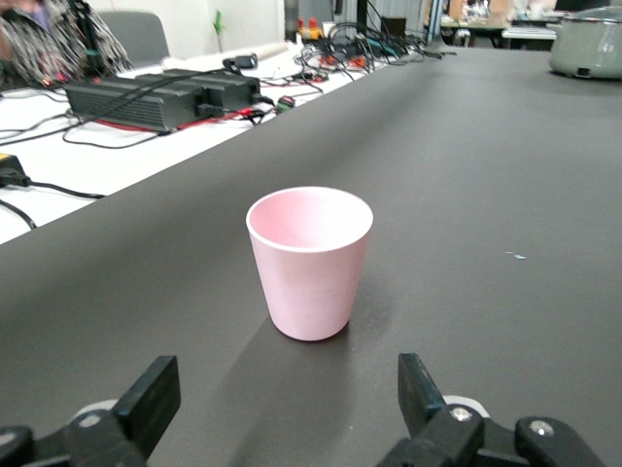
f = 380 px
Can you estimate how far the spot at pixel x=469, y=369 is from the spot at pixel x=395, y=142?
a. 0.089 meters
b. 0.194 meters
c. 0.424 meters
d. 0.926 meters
c

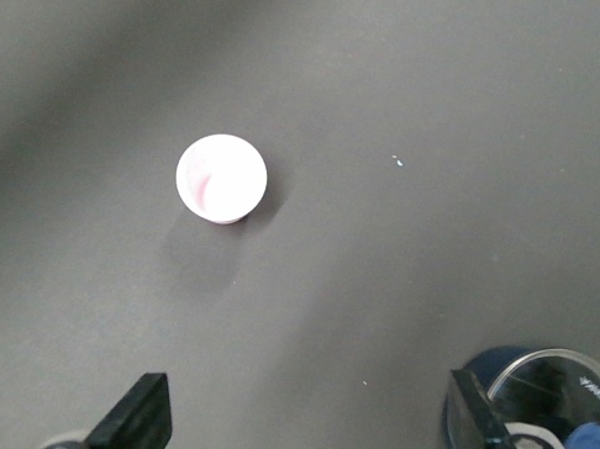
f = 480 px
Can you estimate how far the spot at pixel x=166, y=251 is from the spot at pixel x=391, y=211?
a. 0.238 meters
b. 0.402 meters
a

